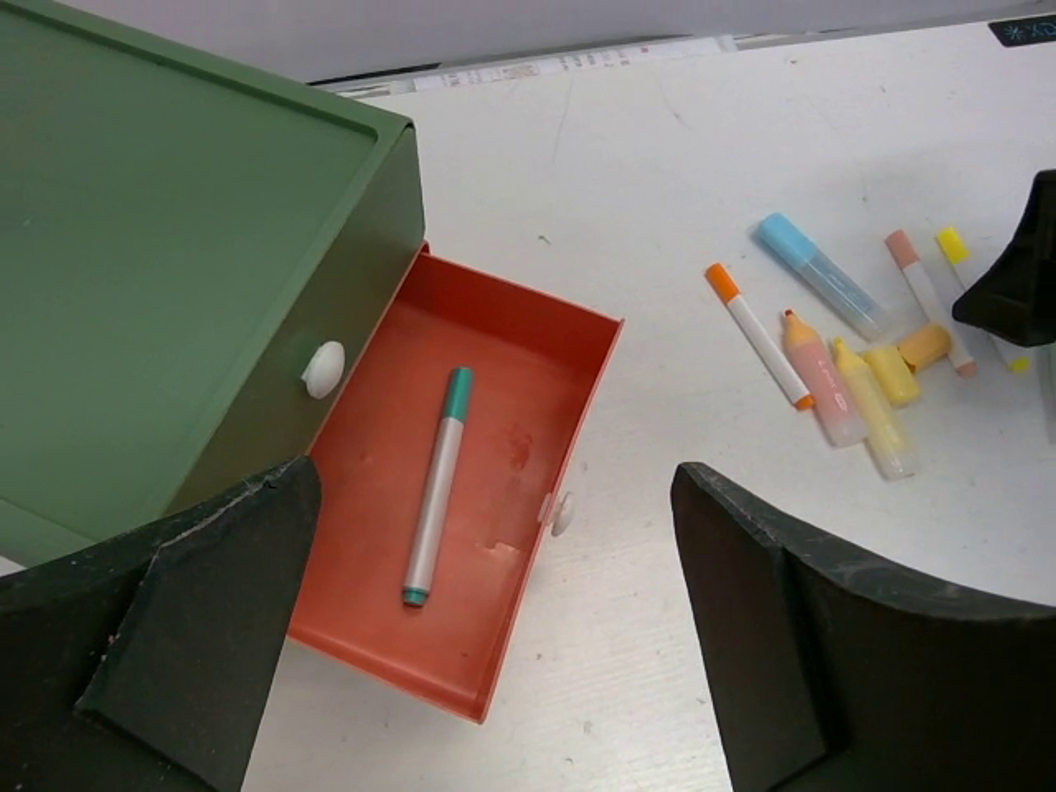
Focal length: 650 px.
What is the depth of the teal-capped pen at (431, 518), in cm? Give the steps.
Physical span ≈ 12.2 cm
Endpoints: (412, 606), (465, 369)
Span in the image = sqrt((465 - 412)^2 + (606 - 369)^2) = 243 px
Depth = focal length * physical span / span in the image = 650 * 12.2 / 243 = 32.6 cm
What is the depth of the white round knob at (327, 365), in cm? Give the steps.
Physical span ≈ 2.1 cm
Endpoints: (310, 395), (341, 344)
Span in the image = sqrt((341 - 310)^2 + (395 - 344)^2) = 60 px
Depth = focal length * physical span / span in the image = 650 * 2.1 / 60 = 22.8 cm
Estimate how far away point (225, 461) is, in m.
0.200
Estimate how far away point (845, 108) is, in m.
0.554
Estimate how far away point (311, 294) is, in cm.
21.3
